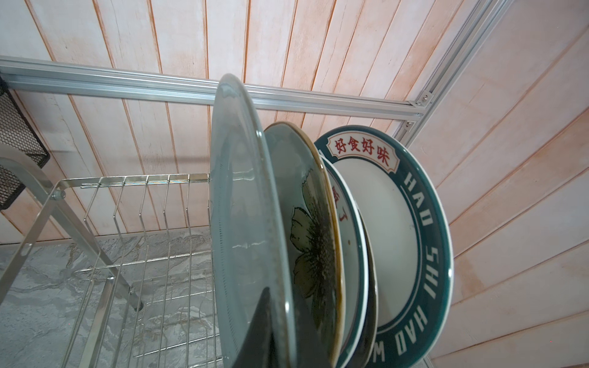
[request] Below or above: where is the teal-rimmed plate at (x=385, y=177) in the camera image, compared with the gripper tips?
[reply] Above.
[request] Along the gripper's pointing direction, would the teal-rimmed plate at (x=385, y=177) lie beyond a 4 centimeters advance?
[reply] Yes.
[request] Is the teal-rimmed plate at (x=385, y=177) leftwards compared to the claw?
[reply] No.
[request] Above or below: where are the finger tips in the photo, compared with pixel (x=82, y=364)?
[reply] Above.
